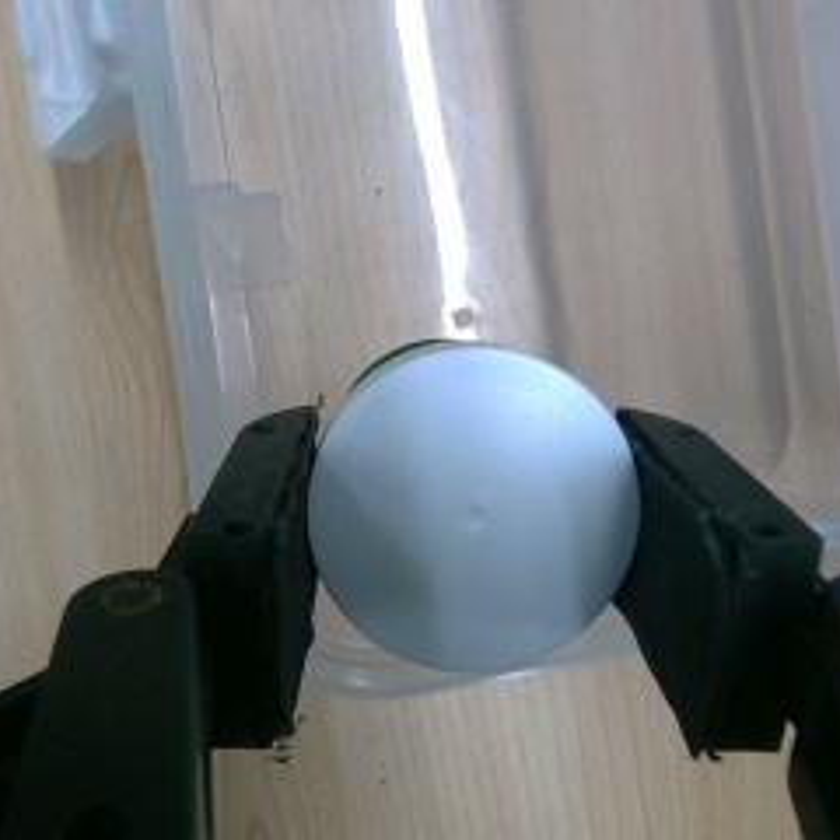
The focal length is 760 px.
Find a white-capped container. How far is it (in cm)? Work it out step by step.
Pixel: (470, 540)
Endpoints: (320, 459), (629, 562)
Size in the image = √((629 - 320)² + (562 - 459)²) = 326 px
Actual size ≈ 3.9 cm
Distance from the camera = focal length · actual size / size in the image = 760 · 3.9 / 326 = 9.1 cm
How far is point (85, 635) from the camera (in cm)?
6.4
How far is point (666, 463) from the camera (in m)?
0.09
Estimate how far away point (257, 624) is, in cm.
7.4
